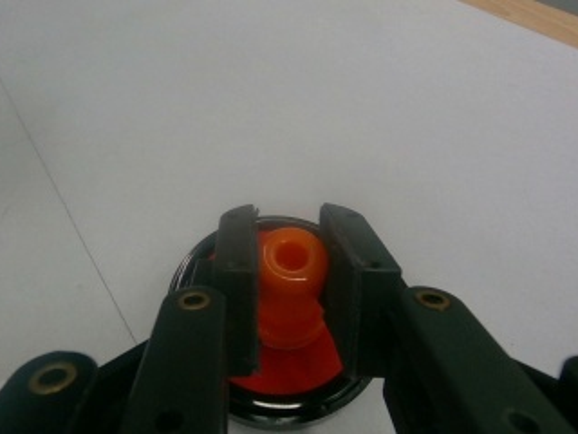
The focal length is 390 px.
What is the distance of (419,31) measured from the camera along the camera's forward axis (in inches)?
10.31

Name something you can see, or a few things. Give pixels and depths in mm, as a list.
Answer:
- orange bottle (289,279): 91 mm

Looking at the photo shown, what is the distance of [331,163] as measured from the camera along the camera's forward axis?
0.590ft

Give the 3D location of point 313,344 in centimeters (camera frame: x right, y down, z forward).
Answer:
(0.6, 3.2, 9.9)

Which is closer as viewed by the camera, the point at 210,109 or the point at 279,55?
the point at 210,109

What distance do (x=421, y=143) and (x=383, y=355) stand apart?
0.449 feet

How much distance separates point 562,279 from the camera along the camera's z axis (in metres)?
0.149

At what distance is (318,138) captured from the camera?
0.623 ft

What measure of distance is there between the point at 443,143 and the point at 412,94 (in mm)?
39

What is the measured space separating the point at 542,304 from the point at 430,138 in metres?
0.088

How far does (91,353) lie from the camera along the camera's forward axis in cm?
11.9

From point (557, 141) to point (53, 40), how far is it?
0.288 metres

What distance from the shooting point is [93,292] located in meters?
0.132

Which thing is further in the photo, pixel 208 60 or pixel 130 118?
pixel 208 60

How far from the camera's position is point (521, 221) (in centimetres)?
16.6

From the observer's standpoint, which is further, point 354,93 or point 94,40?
point 94,40

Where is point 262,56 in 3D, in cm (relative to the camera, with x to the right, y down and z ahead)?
(-1.6, -9.6, 23.3)

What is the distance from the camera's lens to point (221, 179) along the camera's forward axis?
169mm
